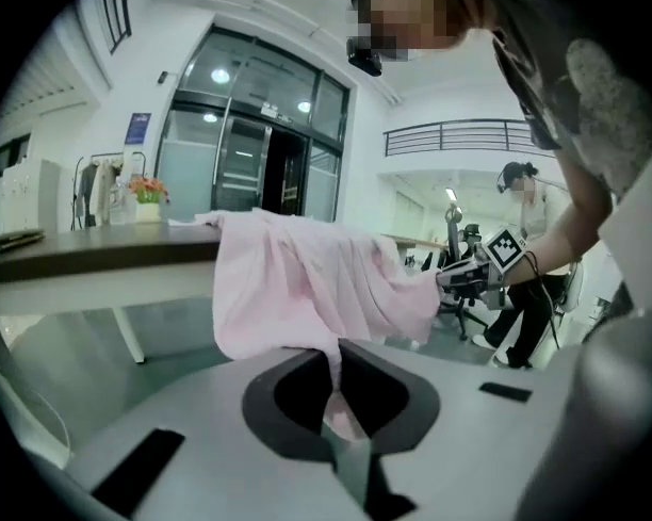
> How far back from the lens is pixel <447, 126>? No need to be exact.
Maybe 2.5 m.
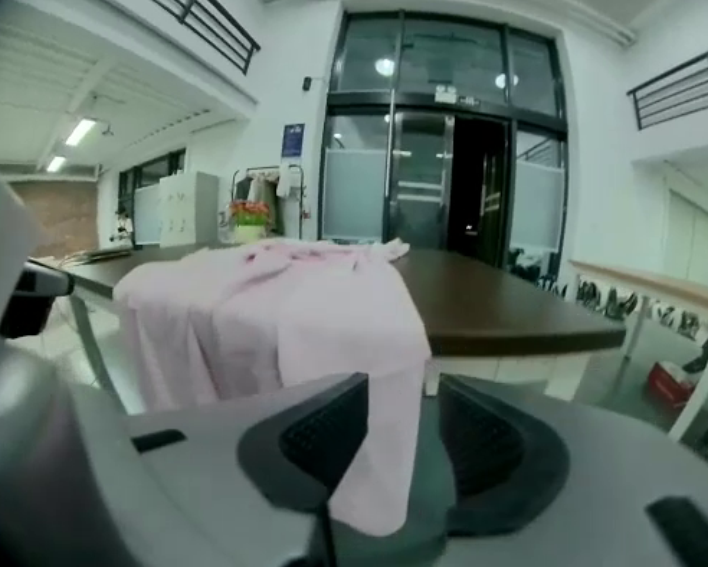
> How far back from the lens is pixel <452, 148>? No need to be exact.
Maybe 2.3 m.
